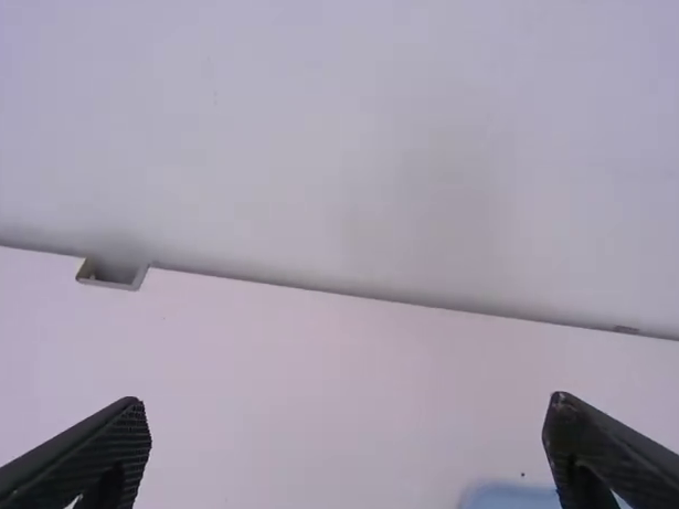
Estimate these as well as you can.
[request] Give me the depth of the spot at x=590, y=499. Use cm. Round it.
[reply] 8 cm
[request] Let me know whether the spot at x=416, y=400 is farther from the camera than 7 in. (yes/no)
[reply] yes
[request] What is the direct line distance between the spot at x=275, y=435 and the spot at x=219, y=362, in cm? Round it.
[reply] 9 cm
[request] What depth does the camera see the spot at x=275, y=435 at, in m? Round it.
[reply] 0.37 m
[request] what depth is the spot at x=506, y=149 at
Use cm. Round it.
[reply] 34 cm
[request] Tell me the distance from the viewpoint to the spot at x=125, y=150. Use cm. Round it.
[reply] 37 cm
